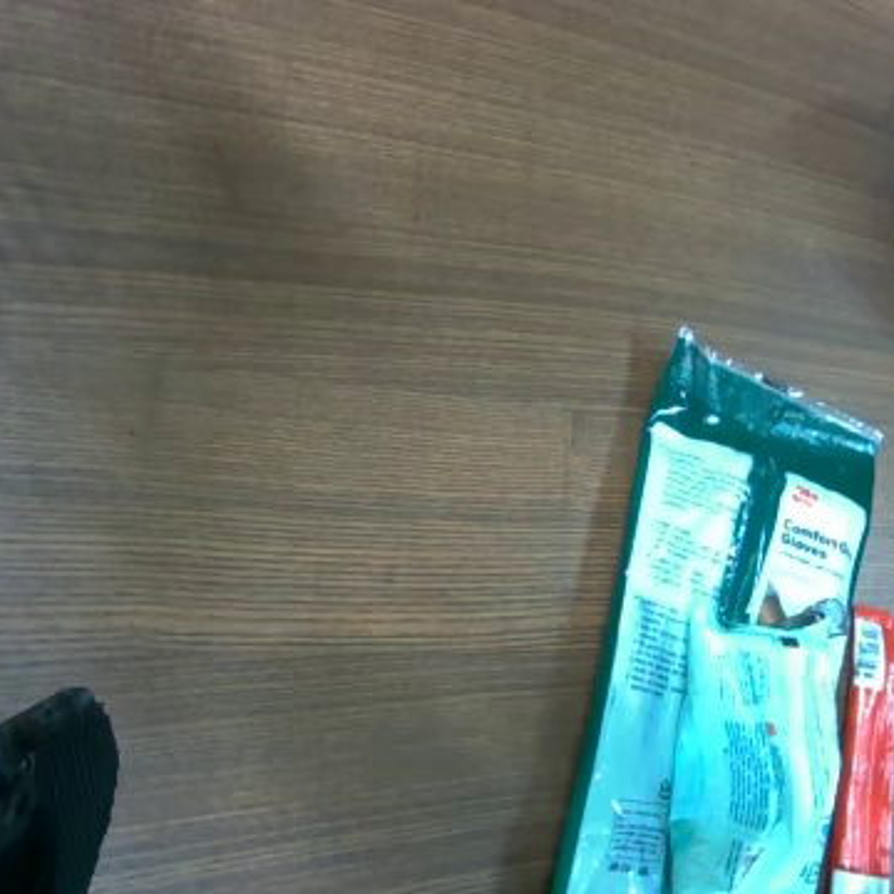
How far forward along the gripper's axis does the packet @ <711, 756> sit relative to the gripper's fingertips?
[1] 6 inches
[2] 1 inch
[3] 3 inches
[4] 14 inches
1

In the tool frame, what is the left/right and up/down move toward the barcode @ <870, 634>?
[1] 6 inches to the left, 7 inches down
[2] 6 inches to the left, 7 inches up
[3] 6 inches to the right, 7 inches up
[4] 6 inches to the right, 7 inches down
4

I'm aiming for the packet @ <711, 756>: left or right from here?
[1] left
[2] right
2

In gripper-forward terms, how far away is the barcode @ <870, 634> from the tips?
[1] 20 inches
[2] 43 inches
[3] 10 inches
3

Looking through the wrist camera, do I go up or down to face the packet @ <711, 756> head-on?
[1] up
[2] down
2

